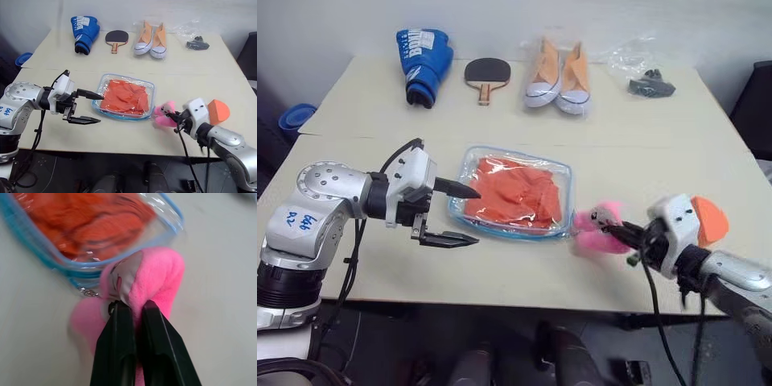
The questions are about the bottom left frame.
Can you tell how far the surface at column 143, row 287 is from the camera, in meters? 0.077
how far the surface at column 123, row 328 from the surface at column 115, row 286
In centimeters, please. 2.9
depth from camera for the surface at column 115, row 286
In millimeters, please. 86
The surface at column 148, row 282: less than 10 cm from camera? Yes
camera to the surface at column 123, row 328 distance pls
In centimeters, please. 6.3
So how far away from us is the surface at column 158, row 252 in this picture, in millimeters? 87
